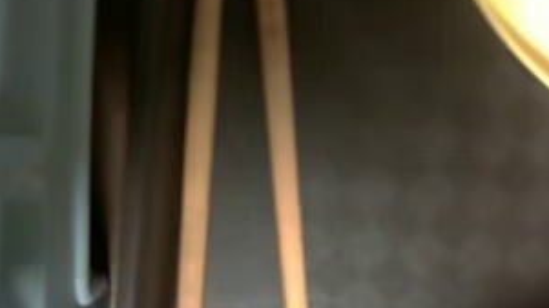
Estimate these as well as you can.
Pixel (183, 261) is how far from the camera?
0.170 meters
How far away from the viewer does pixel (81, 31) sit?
0.130 meters
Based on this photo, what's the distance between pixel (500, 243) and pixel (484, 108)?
0.042 meters
